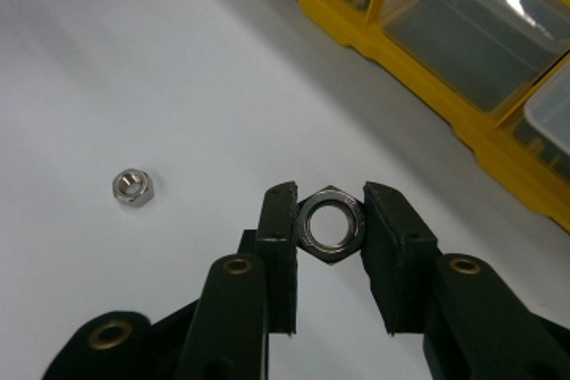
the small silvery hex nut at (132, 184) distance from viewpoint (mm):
218
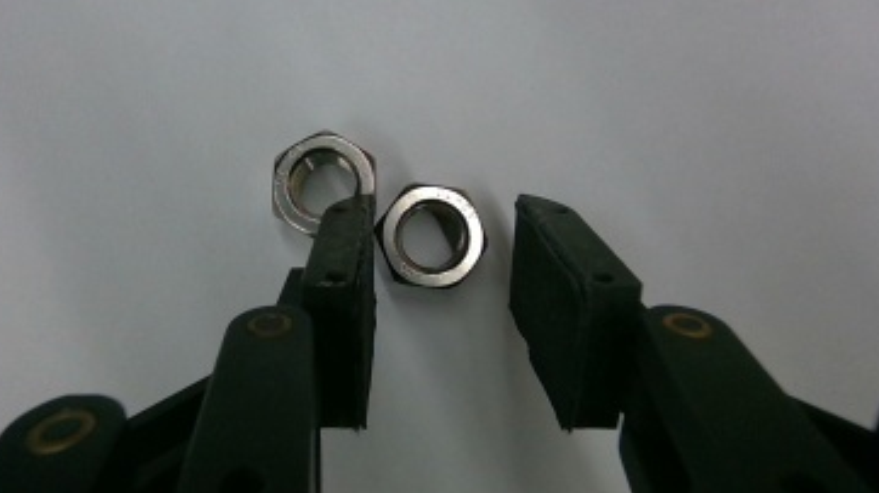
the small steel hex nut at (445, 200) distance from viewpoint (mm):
93
